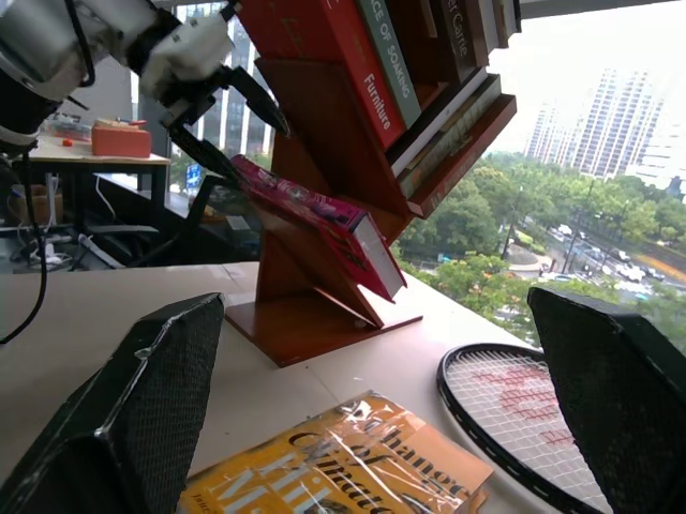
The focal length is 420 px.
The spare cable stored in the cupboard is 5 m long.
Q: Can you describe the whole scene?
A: A brown wooden bookshelf holding several books stands on a pale tabletop, with a robot arm reaching in from the upper left. A plastic-wrapped orange-yellow book and a racket lie on the table, and two dark gripper fingers frame the view. Through the window are green trees, parked cars and tall buildings.
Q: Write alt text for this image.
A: A robot arm beside a wooden book stand on a table, with a racket and a plastic-wrapped book in front.
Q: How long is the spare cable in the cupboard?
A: The spare cable is 5 m long.
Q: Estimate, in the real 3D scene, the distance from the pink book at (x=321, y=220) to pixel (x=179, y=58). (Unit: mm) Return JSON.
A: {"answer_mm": 196}
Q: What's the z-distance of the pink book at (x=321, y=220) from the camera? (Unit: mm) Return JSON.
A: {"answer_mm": 446}
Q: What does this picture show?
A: A robot arm reaches toward a pink book on a tilted wooden bookshelf, which stands on a pale table by a large window.
